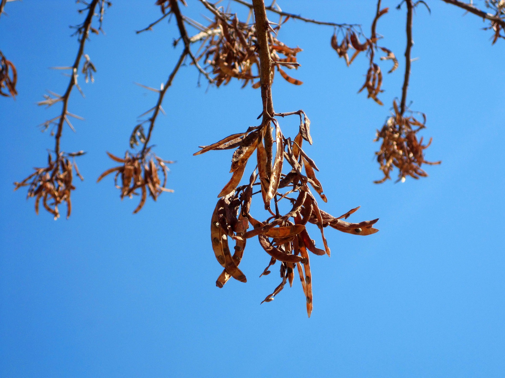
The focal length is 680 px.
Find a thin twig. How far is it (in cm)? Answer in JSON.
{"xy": [161, 99], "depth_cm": 133.8}
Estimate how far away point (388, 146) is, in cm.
132.2
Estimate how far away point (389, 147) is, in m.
1.322
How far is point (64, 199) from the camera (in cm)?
138.2
